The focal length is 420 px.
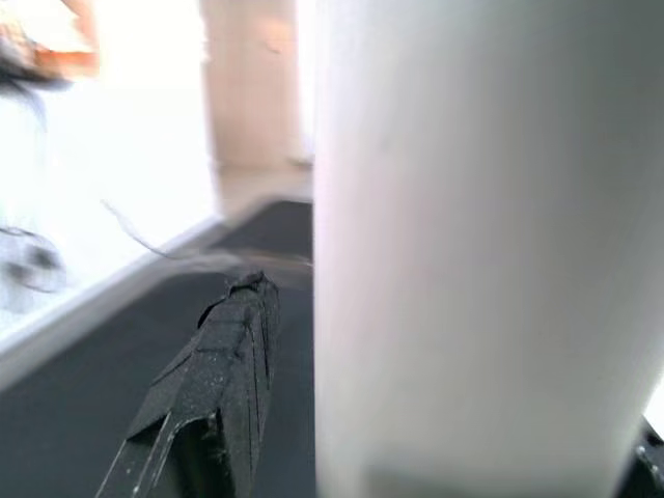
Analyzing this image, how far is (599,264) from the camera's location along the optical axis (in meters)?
0.047

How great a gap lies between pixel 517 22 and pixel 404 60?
0.037 ft

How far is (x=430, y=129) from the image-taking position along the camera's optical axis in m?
0.045

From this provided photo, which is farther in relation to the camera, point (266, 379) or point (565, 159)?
point (266, 379)

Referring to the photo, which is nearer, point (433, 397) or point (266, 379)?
point (433, 397)

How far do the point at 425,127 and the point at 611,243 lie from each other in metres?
0.025

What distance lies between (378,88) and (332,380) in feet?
0.132

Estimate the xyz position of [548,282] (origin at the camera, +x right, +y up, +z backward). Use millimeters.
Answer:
(25, -4, -48)

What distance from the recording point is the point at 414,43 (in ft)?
0.142

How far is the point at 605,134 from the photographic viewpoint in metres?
0.043

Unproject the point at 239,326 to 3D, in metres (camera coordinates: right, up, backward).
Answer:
(-0.017, -0.015, -0.076)

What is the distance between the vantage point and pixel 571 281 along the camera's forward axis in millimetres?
48

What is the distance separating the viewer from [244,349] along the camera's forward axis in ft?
0.240

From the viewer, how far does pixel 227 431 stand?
64mm

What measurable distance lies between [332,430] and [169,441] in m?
0.024

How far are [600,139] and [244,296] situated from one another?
0.218 ft

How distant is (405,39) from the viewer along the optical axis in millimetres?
44

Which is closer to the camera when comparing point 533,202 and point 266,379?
point 533,202

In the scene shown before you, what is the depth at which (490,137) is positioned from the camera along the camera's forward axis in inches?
1.72

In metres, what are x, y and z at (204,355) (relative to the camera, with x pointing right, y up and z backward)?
(-0.021, -0.018, -0.069)
